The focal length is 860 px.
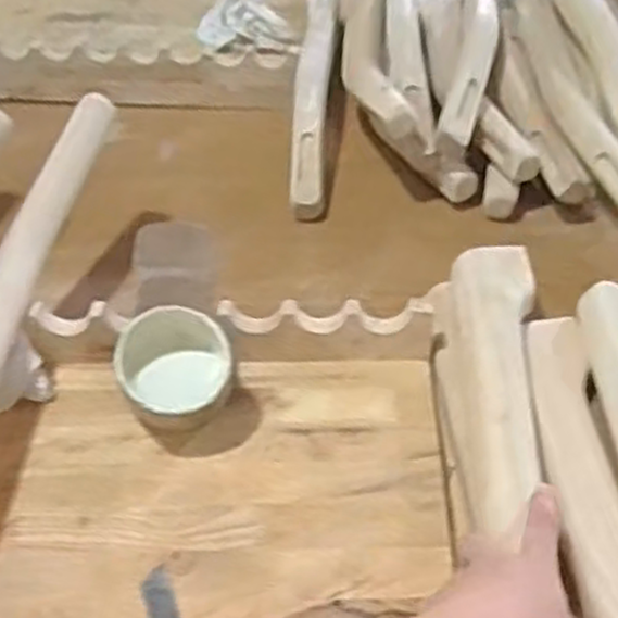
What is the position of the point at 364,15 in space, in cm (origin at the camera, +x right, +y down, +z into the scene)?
(7.0, -34.6, 110.2)

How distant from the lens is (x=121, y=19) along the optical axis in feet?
4.158

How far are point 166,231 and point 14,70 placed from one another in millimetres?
528

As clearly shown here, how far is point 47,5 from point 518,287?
0.903 meters

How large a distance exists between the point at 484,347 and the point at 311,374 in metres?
0.142

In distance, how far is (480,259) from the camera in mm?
739

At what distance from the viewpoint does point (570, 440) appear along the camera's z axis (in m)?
0.614

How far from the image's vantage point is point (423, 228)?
896 mm

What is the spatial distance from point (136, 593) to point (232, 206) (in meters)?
0.492

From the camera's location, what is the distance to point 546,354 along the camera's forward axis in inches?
27.01

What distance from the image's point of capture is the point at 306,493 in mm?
603

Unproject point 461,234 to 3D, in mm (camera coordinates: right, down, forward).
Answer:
(154, -73, 882)

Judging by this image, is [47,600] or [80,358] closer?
[47,600]

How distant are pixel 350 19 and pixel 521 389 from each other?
0.661 metres

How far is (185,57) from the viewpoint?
108.7 centimetres

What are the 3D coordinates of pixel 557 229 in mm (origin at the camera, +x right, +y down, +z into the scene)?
(252, -78, 879)

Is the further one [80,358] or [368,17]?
[368,17]

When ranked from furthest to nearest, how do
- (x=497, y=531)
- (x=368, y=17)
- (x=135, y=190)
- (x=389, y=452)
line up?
(x=368, y=17) → (x=135, y=190) → (x=389, y=452) → (x=497, y=531)

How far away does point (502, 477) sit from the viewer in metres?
0.558

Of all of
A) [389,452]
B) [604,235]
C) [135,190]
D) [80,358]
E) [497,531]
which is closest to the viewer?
[497,531]

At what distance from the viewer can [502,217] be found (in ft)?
2.882

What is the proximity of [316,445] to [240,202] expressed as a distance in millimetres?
383

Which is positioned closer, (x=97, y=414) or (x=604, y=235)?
(x=97, y=414)
